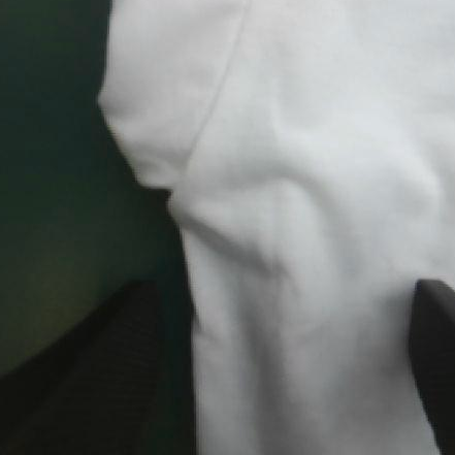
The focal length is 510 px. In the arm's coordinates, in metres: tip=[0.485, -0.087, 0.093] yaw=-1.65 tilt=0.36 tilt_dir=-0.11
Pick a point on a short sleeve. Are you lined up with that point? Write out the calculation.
Short sleeve: at (166, 6)
Going straight down, the gripper lands at: (291, 315)
Error right in the picture: about -0.027 m
Error up in the picture: about 0.072 m
Picture right, in the arm's axes = (cos(yaw), sin(yaw)) = (cos(-1.65), sin(-1.65)) = (-0.079, -0.997)
Picture up, in the arm's axes = (-sin(yaw), cos(yaw)) = (0.997, -0.079)
Move = error right * picture right + error up * picture up = -0.027 * (-0.079, -0.997) + 0.072 * (0.997, -0.079) = (0.074, 0.021) m
New position = tip + move = (0.485, -0.087) + (0.074, 0.021) = (0.559, -0.066) m
Distance to move = sqrt(0.074^2 + 0.021^2) = 0.077 m
Lined up (within 0.02 m)? 0.077 >= 0.02, so no
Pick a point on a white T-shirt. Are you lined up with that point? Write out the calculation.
White T-shirt: at (358, 129)
Going straight down, the gripper lands at: (291, 315)
Error right in the picture: about 0.017 m
Error up in the picture: about 0.044 m
Picture right, in the arm's axes = (cos(yaw), sin(yaw)) = (cos(-1.65), sin(-1.65)) = (-0.079, -0.997)
Picture up, in the arm's axes = (-sin(yaw), cos(yaw)) = (0.997, -0.079)
Move = error right * picture right + error up * picture up = 0.017 * (-0.079, -0.997) + 0.044 * (0.997, -0.079) = (0.043, -0.020) m
New position = tip + move = (0.485, -0.087) + (0.043, -0.020) = (0.528, -0.107) m
Distance to move = sqrt(0.043^2 + (-0.020)^2) = 0.047 m
Lined up (within 0.02 m)? 0.047 >= 0.02, so no
